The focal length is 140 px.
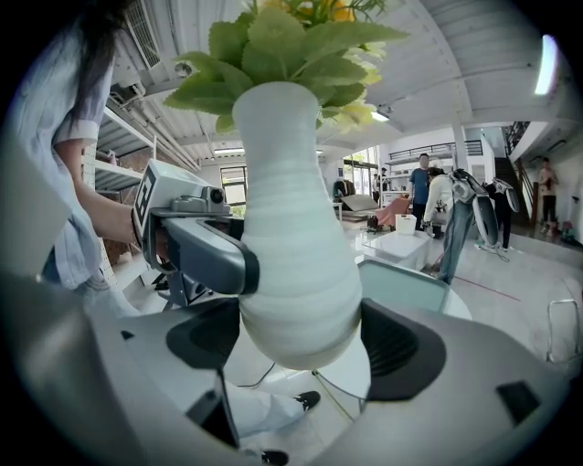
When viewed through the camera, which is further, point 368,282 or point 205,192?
point 368,282

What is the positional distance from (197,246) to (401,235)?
1.953 meters

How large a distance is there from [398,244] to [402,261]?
24.1cm

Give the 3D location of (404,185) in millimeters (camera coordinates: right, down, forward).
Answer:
(3066, -1309, 2994)

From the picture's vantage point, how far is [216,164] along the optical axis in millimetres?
4470

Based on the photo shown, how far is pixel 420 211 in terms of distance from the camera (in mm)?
1893

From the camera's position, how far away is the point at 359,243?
2.599m

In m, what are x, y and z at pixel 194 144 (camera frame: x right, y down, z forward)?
(-2.470, -2.210, 2.722)

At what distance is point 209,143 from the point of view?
2850 millimetres

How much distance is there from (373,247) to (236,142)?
4.347 metres

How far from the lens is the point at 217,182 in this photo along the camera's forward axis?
15.236 feet

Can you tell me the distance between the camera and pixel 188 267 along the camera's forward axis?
0.257ft

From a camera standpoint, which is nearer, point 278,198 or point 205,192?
point 278,198

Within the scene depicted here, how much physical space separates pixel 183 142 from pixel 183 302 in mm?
4223

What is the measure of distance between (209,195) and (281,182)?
0.397 ft

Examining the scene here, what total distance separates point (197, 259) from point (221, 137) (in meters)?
4.066

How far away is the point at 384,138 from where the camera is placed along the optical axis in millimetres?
3355

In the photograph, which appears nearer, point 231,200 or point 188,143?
point 188,143

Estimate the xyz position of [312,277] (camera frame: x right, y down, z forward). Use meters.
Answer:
(0.010, 0.021, 0.062)

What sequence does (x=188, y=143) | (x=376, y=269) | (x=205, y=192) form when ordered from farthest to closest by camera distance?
(x=188, y=143), (x=376, y=269), (x=205, y=192)

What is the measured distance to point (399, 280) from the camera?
38.6 centimetres

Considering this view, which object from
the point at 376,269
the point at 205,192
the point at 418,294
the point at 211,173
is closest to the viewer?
the point at 205,192

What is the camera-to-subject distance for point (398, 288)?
35.1 cm
